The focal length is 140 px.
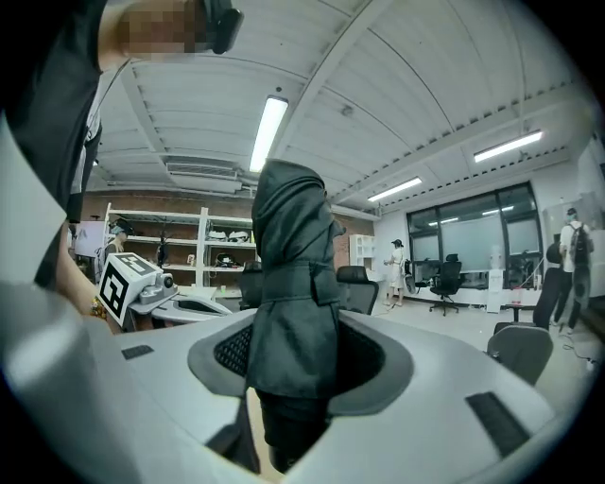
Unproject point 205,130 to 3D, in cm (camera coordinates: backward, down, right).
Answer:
(-154.3, -161.0, -139.4)

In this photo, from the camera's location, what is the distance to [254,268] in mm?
2254

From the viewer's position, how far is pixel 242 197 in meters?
3.018

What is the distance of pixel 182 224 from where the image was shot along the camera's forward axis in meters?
2.511

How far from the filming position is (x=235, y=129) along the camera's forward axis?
64.43 inches

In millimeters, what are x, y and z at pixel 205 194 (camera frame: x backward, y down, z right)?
(-2730, -1031, -2106)

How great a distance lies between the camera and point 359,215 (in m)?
4.165

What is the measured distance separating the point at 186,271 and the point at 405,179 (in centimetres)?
515.7

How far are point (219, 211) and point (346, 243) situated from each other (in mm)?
3534

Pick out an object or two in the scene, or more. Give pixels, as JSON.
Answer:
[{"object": "umbrella", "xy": [288, 284]}]

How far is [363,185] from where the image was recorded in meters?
2.961

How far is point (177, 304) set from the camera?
148 mm

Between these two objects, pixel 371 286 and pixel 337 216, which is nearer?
pixel 371 286

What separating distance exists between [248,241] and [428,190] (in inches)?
187.15

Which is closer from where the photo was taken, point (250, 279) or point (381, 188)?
point (250, 279)

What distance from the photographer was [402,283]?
10.259 feet

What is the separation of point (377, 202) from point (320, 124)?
129.54 inches

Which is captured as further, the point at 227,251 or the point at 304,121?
the point at 227,251
